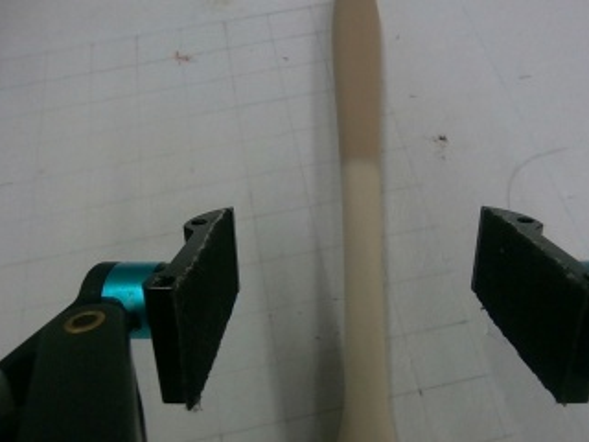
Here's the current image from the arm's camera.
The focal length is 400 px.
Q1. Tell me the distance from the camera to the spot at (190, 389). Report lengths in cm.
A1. 7.1

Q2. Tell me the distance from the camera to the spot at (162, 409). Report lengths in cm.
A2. 14.1

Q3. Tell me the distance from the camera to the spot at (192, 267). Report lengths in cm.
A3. 7.5

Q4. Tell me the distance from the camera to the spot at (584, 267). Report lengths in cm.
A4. 6.9

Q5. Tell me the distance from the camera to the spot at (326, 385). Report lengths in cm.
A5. 14.0

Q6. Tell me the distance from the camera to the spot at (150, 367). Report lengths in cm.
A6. 13.9

